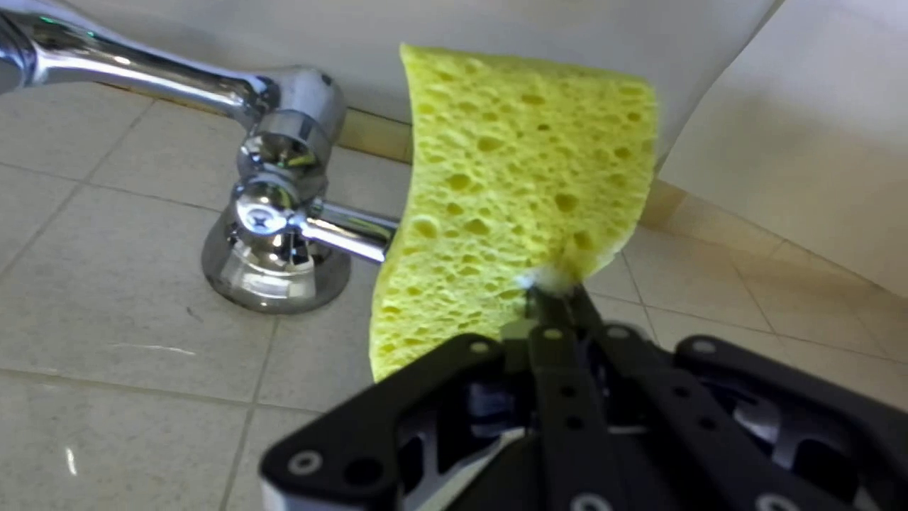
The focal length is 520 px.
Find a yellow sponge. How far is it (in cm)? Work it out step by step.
Location: (525, 163)
Edge pixels: (404, 214), (629, 239)
Size in pixels = √((629 − 404)² + (239 − 214)²) = 226 px
Actual size ≈ 6.2 cm
Distance = focal length × actual size ÷ size in pixels = 520 × 6.2 ÷ 226 = 14.3 cm
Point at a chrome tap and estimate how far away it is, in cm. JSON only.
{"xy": [273, 220], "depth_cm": 16.1}
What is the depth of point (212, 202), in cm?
28.2
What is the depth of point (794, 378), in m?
0.108
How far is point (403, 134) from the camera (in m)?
0.370
